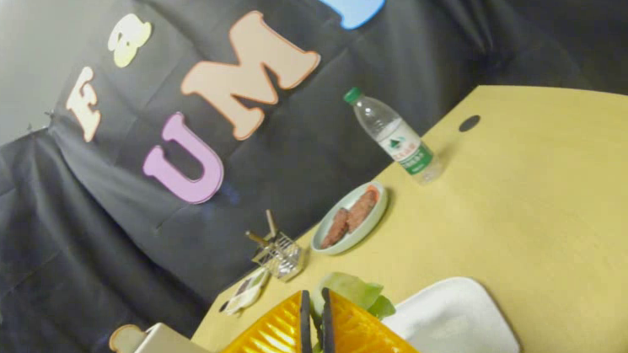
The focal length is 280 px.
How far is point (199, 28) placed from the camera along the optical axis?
792mm

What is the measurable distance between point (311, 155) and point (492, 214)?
64.7 centimetres

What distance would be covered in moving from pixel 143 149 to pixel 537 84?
1.47 metres

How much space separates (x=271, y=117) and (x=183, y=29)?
0.54 meters

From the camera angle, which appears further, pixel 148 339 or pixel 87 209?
pixel 87 209

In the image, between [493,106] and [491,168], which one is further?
[493,106]

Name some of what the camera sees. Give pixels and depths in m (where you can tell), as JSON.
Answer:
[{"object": "table", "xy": [581, 227]}, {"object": "white rectangular tray", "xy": [458, 327], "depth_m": 0.192}, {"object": "water bottle", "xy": [399, 140]}]

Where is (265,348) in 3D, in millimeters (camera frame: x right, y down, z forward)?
(-19, 75, 85)

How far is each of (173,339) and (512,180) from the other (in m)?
0.67

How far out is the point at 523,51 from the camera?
60.7cm

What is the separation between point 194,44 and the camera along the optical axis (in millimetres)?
813

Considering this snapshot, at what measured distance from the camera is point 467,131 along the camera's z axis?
0.55 meters

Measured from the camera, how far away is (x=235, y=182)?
95.2 centimetres

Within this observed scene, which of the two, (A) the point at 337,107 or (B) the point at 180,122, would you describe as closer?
(A) the point at 337,107

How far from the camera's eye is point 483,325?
0.17m

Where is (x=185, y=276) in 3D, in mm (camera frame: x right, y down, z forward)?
(-569, 501, 1053)

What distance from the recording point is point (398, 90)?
77.4 centimetres

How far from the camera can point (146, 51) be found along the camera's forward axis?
84.0 cm
